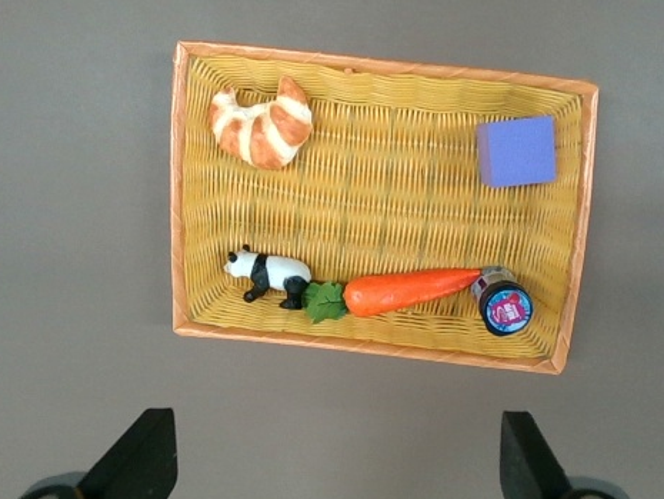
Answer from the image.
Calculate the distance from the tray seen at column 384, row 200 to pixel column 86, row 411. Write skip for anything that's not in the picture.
422 mm
